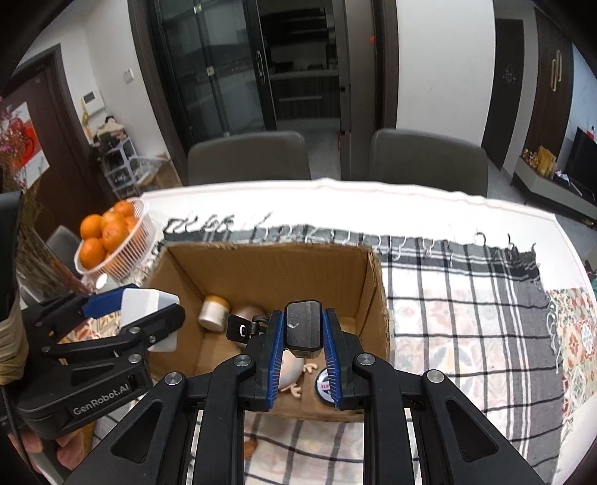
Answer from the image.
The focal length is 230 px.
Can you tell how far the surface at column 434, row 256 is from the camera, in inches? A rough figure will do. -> 14 inches
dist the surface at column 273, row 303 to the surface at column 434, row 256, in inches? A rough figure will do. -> 11 inches
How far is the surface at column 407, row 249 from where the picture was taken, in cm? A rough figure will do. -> 38 centimeters
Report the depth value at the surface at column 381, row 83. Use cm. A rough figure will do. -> 99 centimeters
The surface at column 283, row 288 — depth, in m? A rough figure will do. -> 0.27 meters
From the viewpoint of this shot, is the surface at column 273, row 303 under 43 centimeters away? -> Yep
